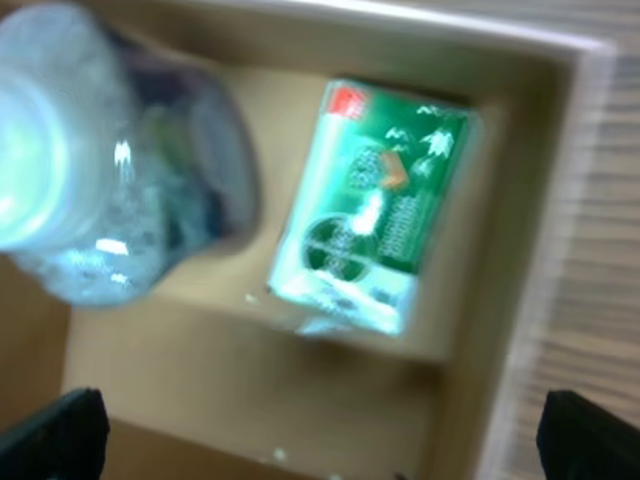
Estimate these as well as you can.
Operator: Guess how far the spot at 361,65 is from the lens.
Robot: about 169 mm
Operator: If you measured from the camera, would the spot at 634,229 or the spot at 439,42 be closer?
Robot: the spot at 439,42
Operator: Depth estimate for the spot at 106,33, please.
Robot: about 126 mm
Operator: I need to know if the spot at 512,228 is closer than 60 mm to the camera. Answer yes or no.
Robot: no
Operator: How far does the camera sit from the spot at 89,246?
Robot: about 128 mm
